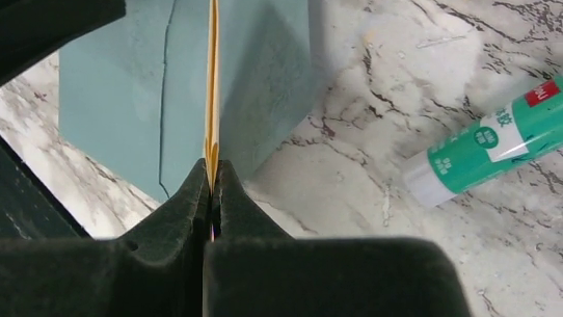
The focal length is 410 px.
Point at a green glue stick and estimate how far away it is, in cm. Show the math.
Position in the image: (525, 129)
Endpoints: (478, 121), (506, 170)
Apparent size = √((506 − 478)² + (170 − 121)²) = 56 px
True size ≈ 1.8 cm
Distance = focal length × true size ÷ apparent size = 410 × 1.8 ÷ 56 = 13.2 cm
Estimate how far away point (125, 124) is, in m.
0.251
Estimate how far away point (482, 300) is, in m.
0.169
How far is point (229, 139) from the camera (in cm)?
21.1
